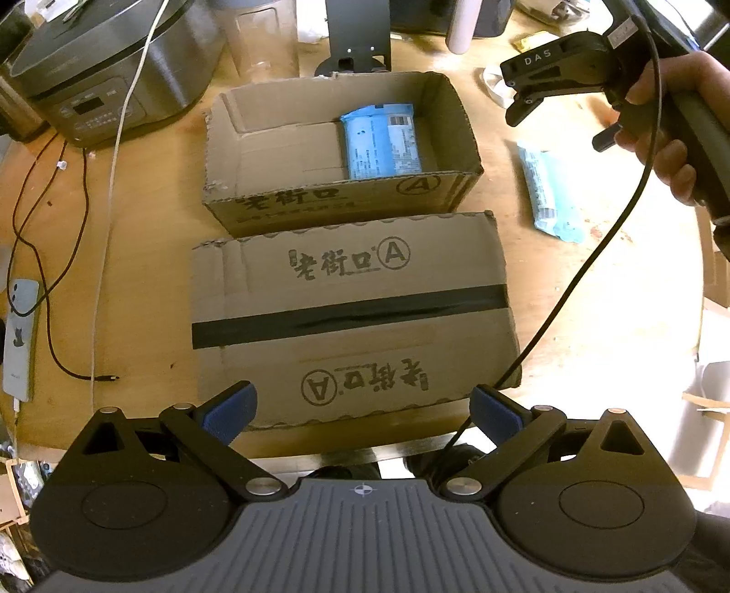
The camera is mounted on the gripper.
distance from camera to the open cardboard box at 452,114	11 in.
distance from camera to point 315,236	9 in.
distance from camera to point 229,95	11 in.
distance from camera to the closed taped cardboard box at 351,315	9 in.
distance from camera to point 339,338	9 in.
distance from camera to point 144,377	11 in.
